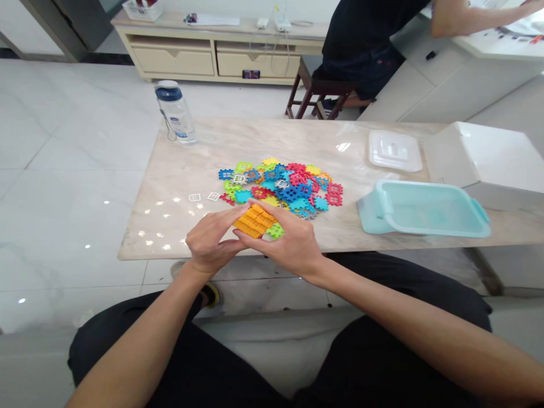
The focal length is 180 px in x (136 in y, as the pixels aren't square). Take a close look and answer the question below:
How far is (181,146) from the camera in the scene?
59.6 centimetres

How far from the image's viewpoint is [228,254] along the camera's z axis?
0.872 feet

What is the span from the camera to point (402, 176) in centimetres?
69.6

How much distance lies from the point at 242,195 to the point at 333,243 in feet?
1.00

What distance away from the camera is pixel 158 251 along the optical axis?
428 mm

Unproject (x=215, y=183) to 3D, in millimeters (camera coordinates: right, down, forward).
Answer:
(-178, -86, 541)

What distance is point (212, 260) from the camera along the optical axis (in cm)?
25.5

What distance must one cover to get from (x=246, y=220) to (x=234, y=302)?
766mm

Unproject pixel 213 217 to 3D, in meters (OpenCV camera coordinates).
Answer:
(-0.090, 0.027, 0.269)

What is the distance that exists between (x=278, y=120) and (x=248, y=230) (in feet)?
2.35

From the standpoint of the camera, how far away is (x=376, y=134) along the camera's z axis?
770 mm

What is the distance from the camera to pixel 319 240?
0.51 metres

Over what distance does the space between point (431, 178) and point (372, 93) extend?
83.4 cm

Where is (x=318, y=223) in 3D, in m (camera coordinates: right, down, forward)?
(0.131, 0.074, 0.534)

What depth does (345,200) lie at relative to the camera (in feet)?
1.94

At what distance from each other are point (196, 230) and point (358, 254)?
46.8cm

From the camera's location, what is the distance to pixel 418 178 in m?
0.70
